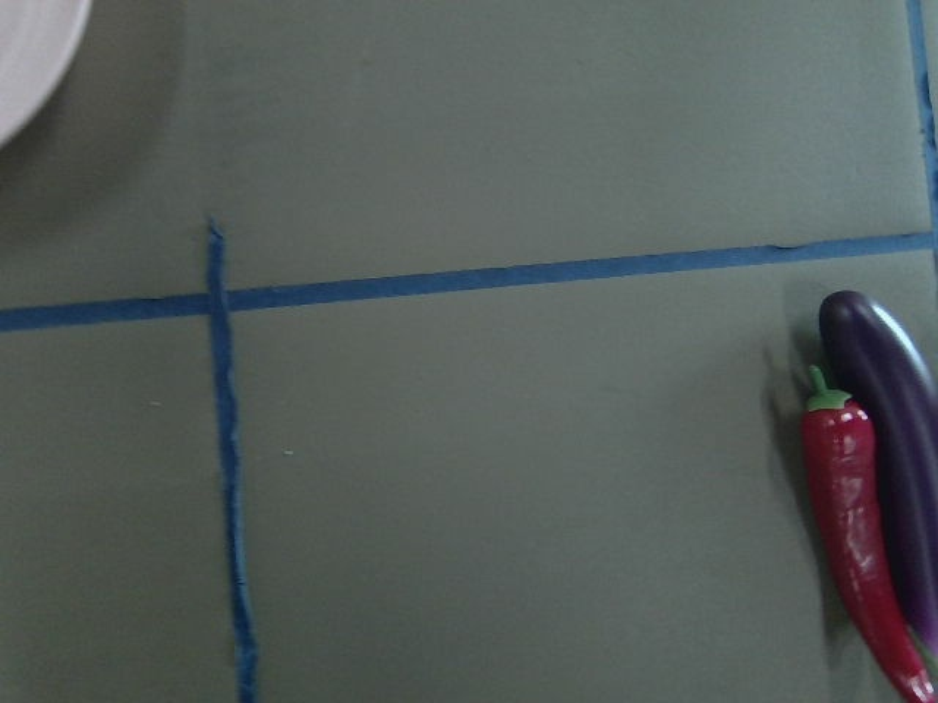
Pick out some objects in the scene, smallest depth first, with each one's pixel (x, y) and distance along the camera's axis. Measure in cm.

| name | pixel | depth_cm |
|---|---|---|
| white plate | [40, 40] | 29.6 |
| red chili pepper | [837, 434] | 34.5 |
| purple eggplant | [871, 356] | 34.8 |

